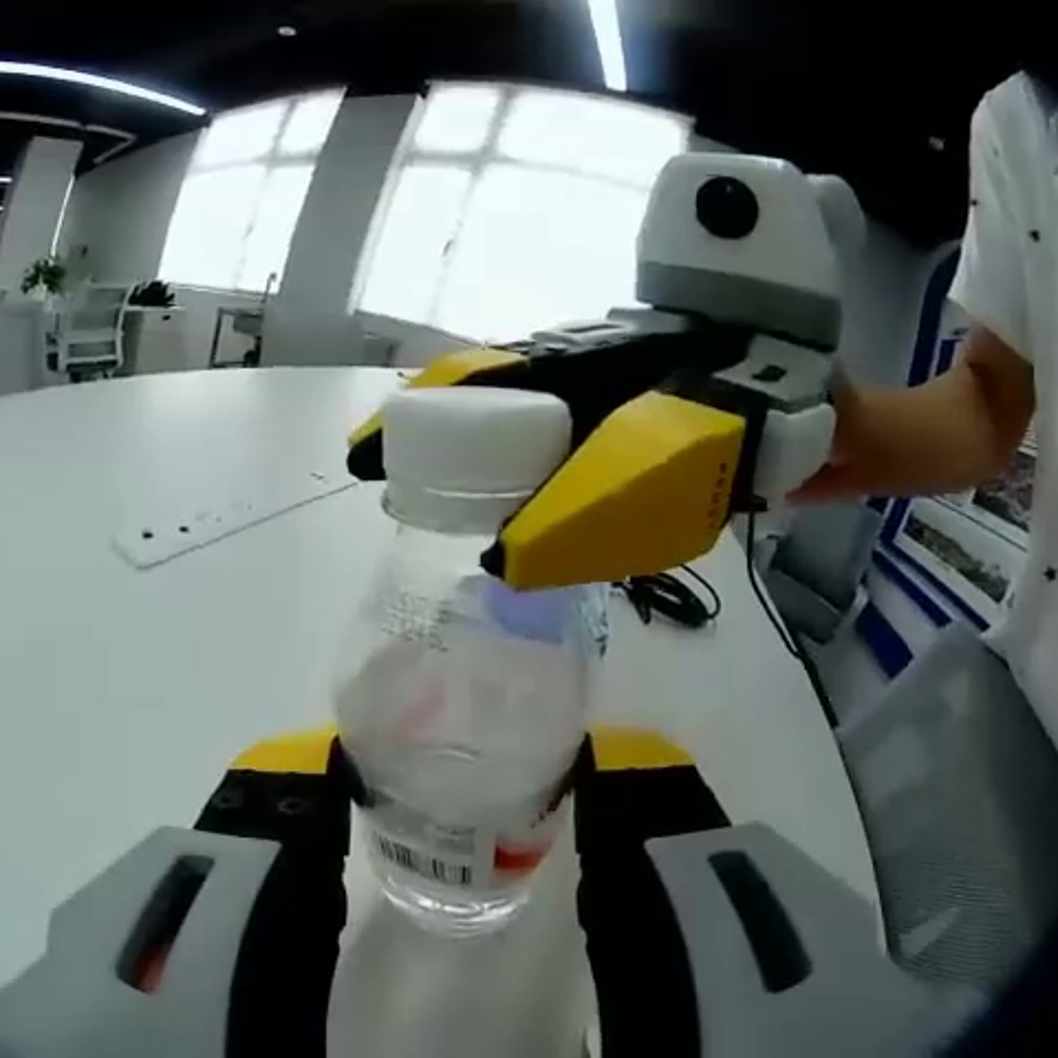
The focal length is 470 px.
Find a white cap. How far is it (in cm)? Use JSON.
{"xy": [466, 450], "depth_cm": 7.1}
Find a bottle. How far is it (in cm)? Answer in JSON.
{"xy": [466, 684], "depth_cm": 7.7}
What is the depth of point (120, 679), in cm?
19.0
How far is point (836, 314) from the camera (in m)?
0.10
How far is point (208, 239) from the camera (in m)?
3.00
